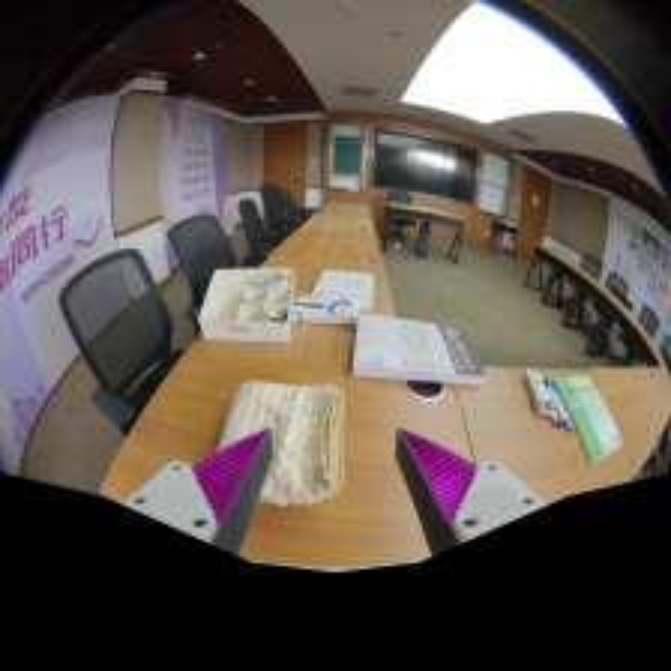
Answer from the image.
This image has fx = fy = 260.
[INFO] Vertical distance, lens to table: 0.353 m.
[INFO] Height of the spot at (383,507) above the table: 0.000 m.
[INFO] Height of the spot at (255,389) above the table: 0.065 m.
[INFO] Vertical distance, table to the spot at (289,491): 0.070 m.
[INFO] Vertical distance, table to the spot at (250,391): 0.064 m.
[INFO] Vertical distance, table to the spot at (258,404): 0.064 m.
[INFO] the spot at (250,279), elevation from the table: 0.097 m.
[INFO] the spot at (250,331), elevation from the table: 0.027 m.
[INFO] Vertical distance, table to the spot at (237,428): 0.059 m.
